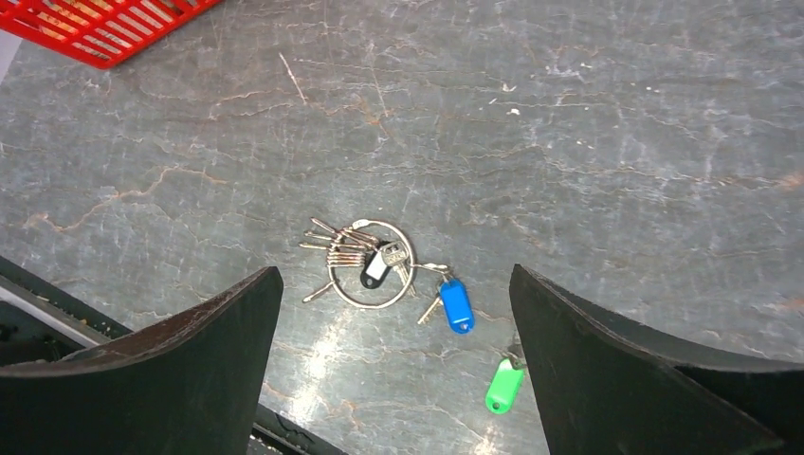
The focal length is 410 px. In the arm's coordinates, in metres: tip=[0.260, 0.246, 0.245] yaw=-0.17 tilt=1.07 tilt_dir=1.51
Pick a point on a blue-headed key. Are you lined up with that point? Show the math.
Blue-headed key: at (456, 303)
Spot straight below the gripper: (445, 290)
Error right in the image ≈ 0.009 m
Error up in the image ≈ -0.013 m
Image right, in the arm's axes = (cos(yaw), sin(yaw)) = (cos(-0.17), sin(-0.17)) = (0.986, -0.169)
Image up, in the arm's axes = (-sin(yaw), cos(yaw)) = (0.169, 0.986)
Move = error right * image right + error up * image up = 0.009 * (0.986, -0.169) + (-0.013) * (0.169, 0.986) = (0.007, -0.014) m
New position = tip + move = (0.260, 0.246) + (0.007, -0.014) = (0.267, 0.232) m
Distance to move = sqrt(0.007^2 + (-0.014)^2) = 0.016 m
Lined up (within 0.02 m)? 0.016 < 0.02, so yes
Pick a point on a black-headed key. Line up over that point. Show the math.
Black-headed key: at (372, 268)
Spot straight below the gripper: (445, 290)
Error right in the image ≈ -0.068 m
Error up in the image ≈ 0.021 m
Image right, in the arm's axes = (cos(yaw), sin(yaw)) = (cos(-0.17), sin(-0.17)) = (0.986, -0.169)
Image up, in the arm's axes = (-sin(yaw), cos(yaw)) = (0.169, 0.986)
Move = error right * image right + error up * image up = -0.068 * (0.986, -0.169) + 0.021 * (0.169, 0.986) = (-0.063, 0.032) m
New position = tip + move = (0.260, 0.246) + (-0.063, 0.032) = (0.197, 0.278) m
Distance to move = sqrt((-0.063)^2 + 0.032^2) = 0.071 m
Lined up before moving (within 0.02 m)? 0.071 >= 0.02, so no
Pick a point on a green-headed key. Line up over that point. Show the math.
Green-headed key: at (503, 386)
Spot straight below the gripper: (445, 290)
Error right in the image ≈ 0.048 m
Error up in the image ≈ -0.082 m
Image right, in the arm's axes = (cos(yaw), sin(yaw)) = (cos(-0.17), sin(-0.17)) = (0.986, -0.169)
Image up, in the arm's axes = (-sin(yaw), cos(yaw)) = (0.169, 0.986)
Move = error right * image right + error up * image up = 0.048 * (0.986, -0.169) + (-0.082) * (0.169, 0.986) = (0.033, -0.089) m
New position = tip + move = (0.260, 0.246) + (0.033, -0.089) = (0.293, 0.157) m
Distance to move = sqrt(0.033^2 + (-0.089)^2) = 0.095 m
Lined up before moving (within 0.02 m)? 0.095 >= 0.02, so no
